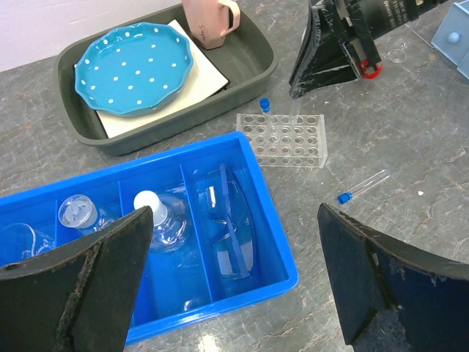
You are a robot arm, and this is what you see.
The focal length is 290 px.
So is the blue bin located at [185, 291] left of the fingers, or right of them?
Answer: Left, no doubt.
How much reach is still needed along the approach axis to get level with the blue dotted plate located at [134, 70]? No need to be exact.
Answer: 37 cm.
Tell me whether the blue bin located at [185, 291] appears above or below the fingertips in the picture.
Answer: In the picture, the blue bin located at [185, 291] is below the fingertips.
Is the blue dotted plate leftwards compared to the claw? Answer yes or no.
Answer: yes
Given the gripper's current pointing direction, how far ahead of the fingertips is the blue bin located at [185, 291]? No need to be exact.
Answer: Approximately 4 cm.
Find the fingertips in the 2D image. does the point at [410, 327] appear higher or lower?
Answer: In the 2D image, the point at [410, 327] appears lower than the fingertips.
